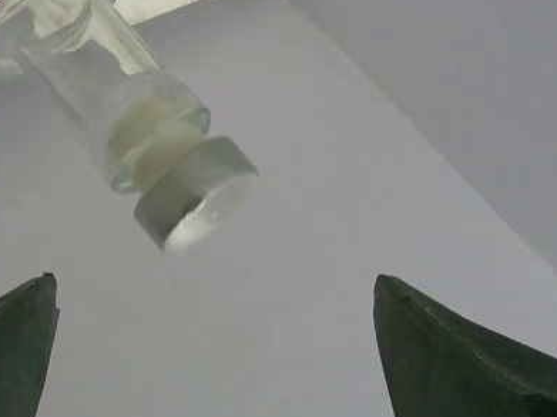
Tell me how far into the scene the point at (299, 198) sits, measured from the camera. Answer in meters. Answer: About 0.511 meters.
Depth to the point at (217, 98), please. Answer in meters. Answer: About 0.529 meters.
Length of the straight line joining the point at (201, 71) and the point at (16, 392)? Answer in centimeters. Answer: About 45.8 centimeters.
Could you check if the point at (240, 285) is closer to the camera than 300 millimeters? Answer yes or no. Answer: No.
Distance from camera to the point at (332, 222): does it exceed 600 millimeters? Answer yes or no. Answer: No.
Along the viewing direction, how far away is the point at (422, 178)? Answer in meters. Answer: About 0.572 meters.
